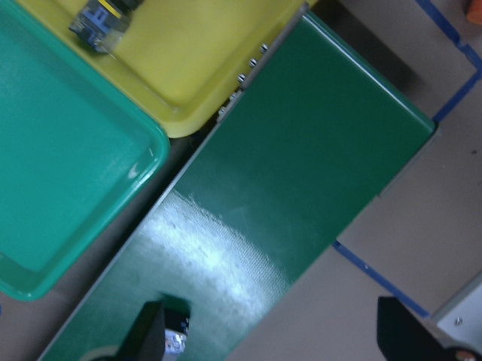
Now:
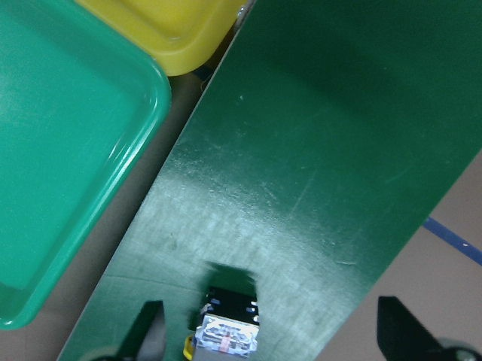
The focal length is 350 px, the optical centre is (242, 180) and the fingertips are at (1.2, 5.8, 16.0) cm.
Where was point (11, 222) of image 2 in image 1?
[37, 221]
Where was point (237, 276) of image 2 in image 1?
[179, 300]
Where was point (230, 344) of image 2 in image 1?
[167, 346]
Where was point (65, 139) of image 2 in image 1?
[88, 167]
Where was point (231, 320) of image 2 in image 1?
[170, 329]
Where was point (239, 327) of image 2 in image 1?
[174, 335]
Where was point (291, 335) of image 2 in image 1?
[210, 342]
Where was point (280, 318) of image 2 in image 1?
[204, 331]
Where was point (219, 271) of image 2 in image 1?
[166, 298]
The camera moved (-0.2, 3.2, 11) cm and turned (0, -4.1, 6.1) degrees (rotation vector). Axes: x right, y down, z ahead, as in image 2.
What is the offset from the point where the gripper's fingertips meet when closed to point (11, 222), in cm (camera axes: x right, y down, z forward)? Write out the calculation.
In image 1: (37, 221)
Lens distortion: small
With the camera's turn undone = (37, 221) rotated by (0, 4.1, -6.1) degrees = (75, 239)
Shift in x = 75 - 11 = 64 px
Pixels from centre = 75 - 242 = -167 px
Depth = (focal length · move right - pixels from centre · move ahead) / shift = (350 · (-0.2) - (-167) · 11) / 64 = (-70 - (-1837)) / 64 = 1767 / 64 = 27.6 cm
Right of the camera = (x - centre x) · depth / focal length = (11 - 242) · 27.6 / 350 = -18.2 cm
Down from the camera = (y - centre y) · depth / focal length = (222 - 180) · 27.6 / 350 = 3.3 cm
From the fingertips = (right, down, depth) - fingertips = (-18.2, 3.3, 27.6) - (1.2, 5.8, 16.0) = (-19.4, -2.5, 11.6) cm
Between the fingers? no
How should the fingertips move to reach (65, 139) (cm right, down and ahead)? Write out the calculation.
In image 1: (88, 167)
Lens distortion: small
With the camera's turn undone = (88, 167) rotated by (0, 4.1, -6.1) degrees = (116, 182)
Shift in x = 116 - 65 = 51 px
Pixels from centre = 116 - 242 = -126 px
Depth = (focal length · move right - pixels from centre · move ahead) / shift = (350 · (-0.2) - (-126) · 11) / 51 = (-70 - (-1386)) / 51 = 1316 / 51 = 25.8 cm
Right of the camera = (x - centre x) · depth / focal length = (65 - 242) · 25.8 / 350 = -13.0 cm
Down from the camera = (y - centre y) · depth / focal length = (139 - 180) · 25.8 / 350 = -3.0 cm
From the fingertips = (right, down, depth) - fingertips = (-13.0, -3.0, 25.8) - (1.2, 5.8, 16.0) = (-14.2, -8.8, 9.8) cm
Between the fingers? no
